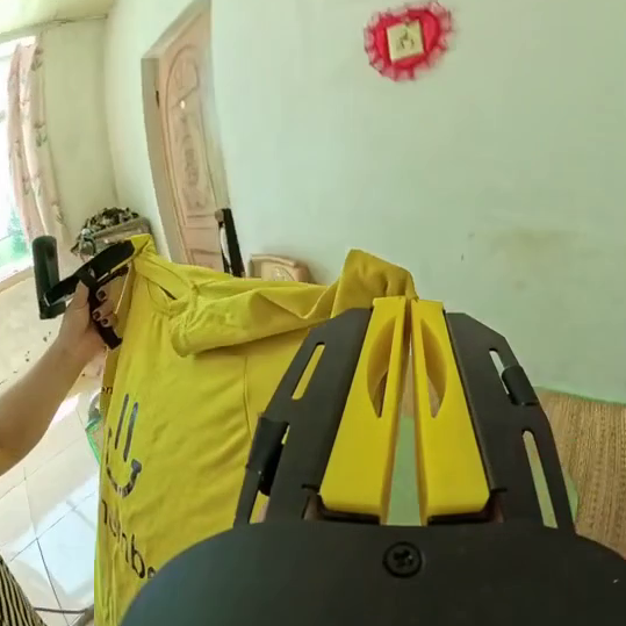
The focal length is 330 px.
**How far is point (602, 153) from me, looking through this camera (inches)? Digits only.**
17.3

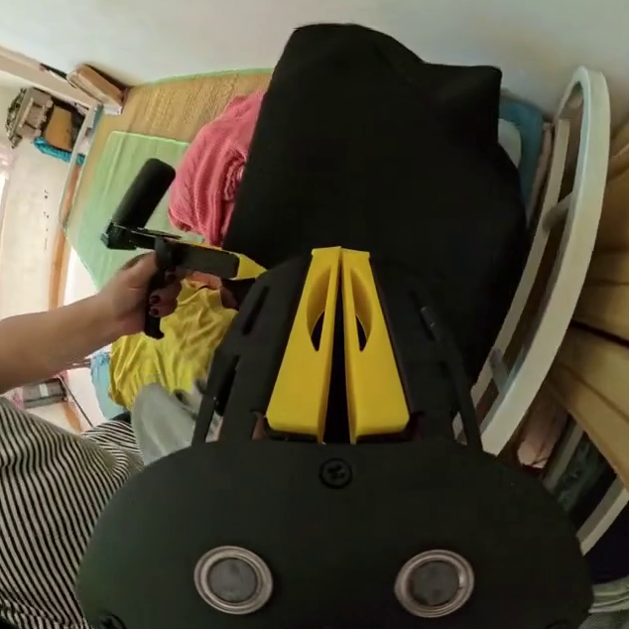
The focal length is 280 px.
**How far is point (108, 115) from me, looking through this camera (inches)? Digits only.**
41.1

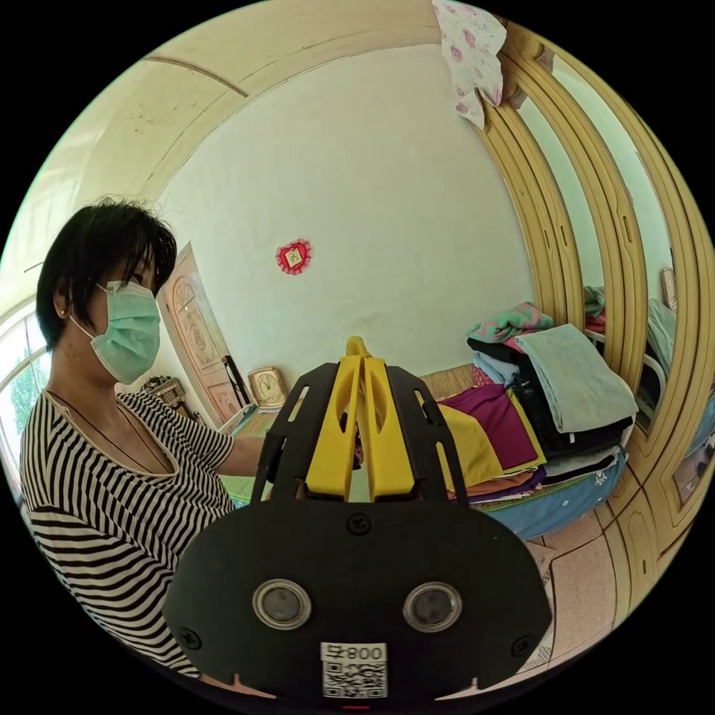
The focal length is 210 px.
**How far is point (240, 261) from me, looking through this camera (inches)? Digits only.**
48.3

